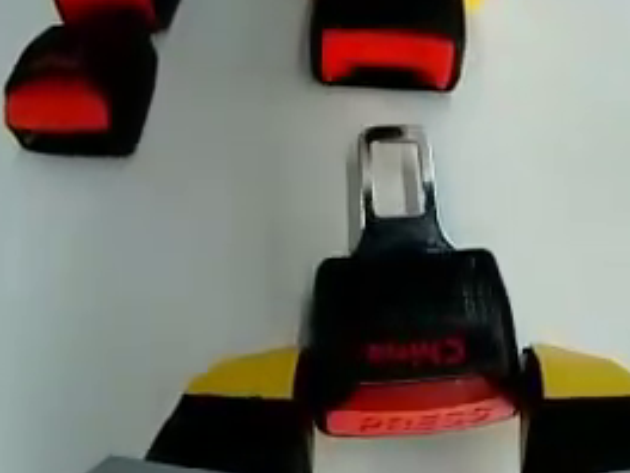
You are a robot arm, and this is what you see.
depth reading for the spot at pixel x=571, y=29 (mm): 174
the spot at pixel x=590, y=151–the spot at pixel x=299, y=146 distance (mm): 100
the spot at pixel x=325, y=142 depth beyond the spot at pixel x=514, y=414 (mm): 49
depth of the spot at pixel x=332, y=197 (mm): 157
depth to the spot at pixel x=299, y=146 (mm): 164
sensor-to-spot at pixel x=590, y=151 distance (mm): 154
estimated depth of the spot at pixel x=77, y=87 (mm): 147
